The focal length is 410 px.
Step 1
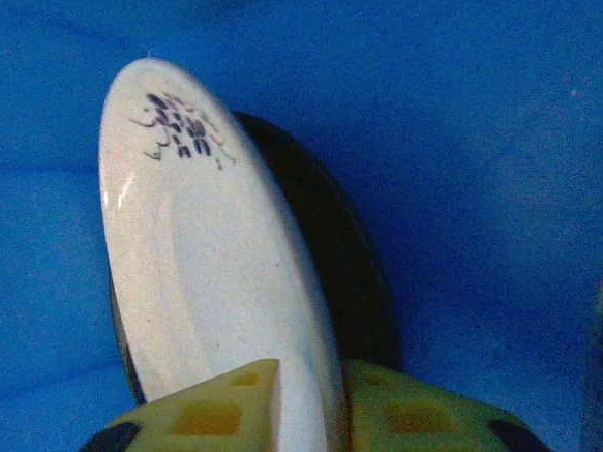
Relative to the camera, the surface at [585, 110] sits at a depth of 3.3 inches.
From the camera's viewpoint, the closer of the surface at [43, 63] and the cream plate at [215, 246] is the cream plate at [215, 246].
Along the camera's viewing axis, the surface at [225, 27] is 6.0 inches out.
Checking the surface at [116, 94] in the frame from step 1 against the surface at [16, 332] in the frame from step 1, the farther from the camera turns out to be the surface at [16, 332] in the frame from step 1.
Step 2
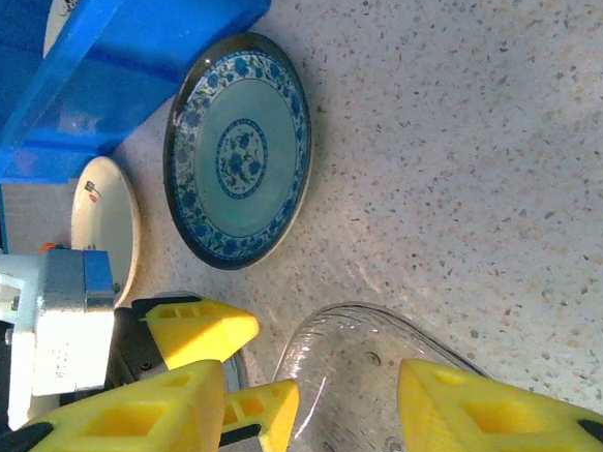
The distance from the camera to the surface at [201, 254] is 11.2 inches.
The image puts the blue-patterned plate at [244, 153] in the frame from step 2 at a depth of 10.7 inches.
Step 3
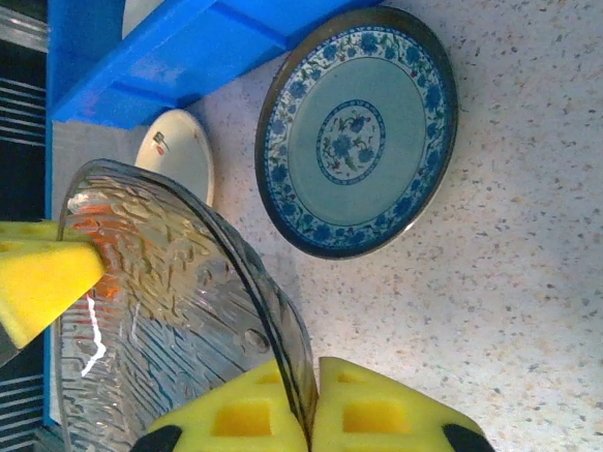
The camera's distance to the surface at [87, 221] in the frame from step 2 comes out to 17.4 inches.
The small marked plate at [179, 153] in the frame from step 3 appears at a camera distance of 15.8 inches.
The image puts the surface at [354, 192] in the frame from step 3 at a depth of 9.9 inches.
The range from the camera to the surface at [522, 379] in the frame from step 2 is 6.4 inches.
